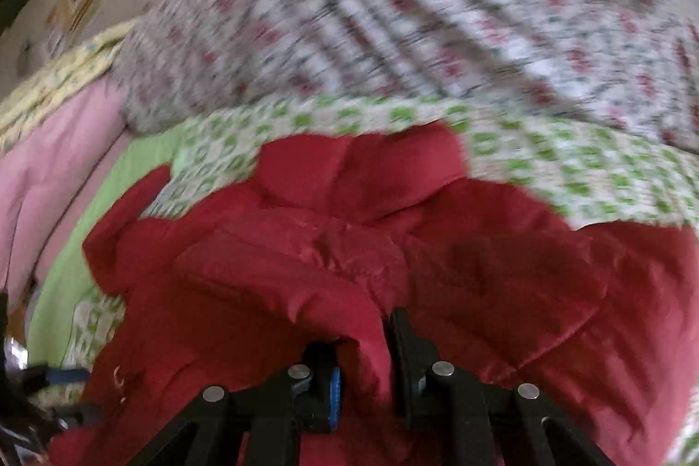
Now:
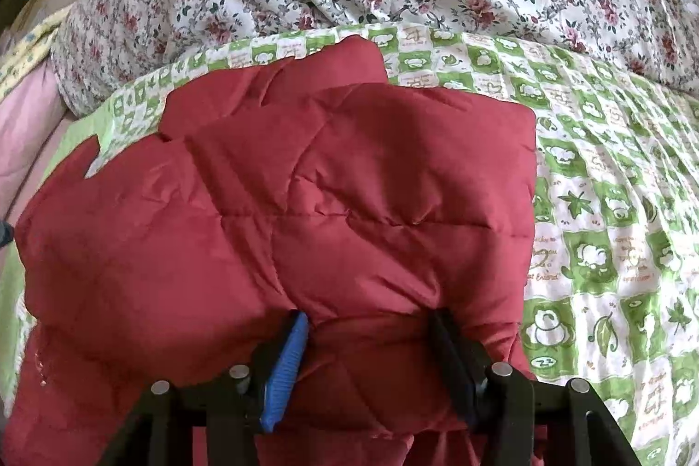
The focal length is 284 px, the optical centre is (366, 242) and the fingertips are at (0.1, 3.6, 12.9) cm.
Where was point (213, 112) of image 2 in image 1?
[313, 178]
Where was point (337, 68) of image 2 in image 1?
[431, 158]
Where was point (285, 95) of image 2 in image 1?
[383, 174]
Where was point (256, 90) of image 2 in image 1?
[353, 163]
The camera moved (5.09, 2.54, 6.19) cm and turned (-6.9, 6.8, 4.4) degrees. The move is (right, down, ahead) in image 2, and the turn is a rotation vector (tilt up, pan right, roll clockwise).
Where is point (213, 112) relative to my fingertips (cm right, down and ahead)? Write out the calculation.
Match in image 1: (313, 178)
Lens distortion: too large to triangulate
Estimated depth ≈ 23.9 cm
Right of the camera ≈ -15.7 cm
Down from the camera ≈ -13.4 cm
Offset = (right, down, depth) - fingertips = (-15.7, -13.4, 23.9) - (0.1, 3.6, 12.9) = (-15.8, -17.0, 11.0) cm
If I closed now, would that point be between the fingertips? no
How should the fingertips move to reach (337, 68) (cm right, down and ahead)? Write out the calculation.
Match in image 1: (431, 158)
Lens distortion: too large to triangulate
Estimated depth ≈ 21.5 cm
Right of the camera ≈ -2.6 cm
Down from the camera ≈ -15.3 cm
Offset = (right, down, depth) - fingertips = (-2.6, -15.3, 21.5) - (0.1, 3.6, 12.9) = (-2.7, -18.9, 8.6) cm
If I closed now, would that point be between the fingertips? no
